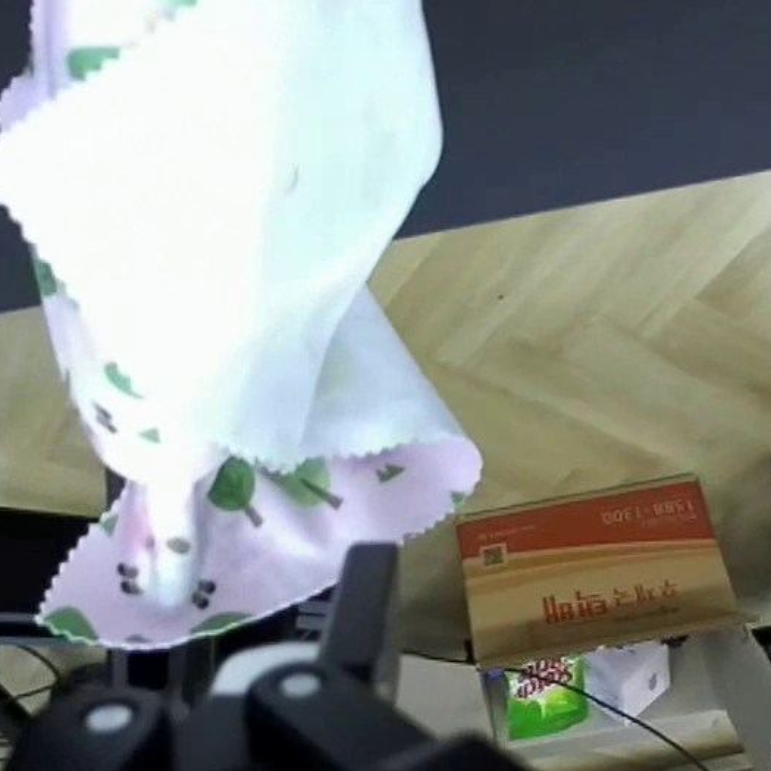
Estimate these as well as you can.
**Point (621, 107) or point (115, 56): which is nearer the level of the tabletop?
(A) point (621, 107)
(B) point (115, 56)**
(A) point (621, 107)

